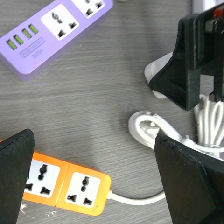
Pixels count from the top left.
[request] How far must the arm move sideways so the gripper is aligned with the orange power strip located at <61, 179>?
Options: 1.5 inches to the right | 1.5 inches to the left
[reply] 1.5 inches to the left
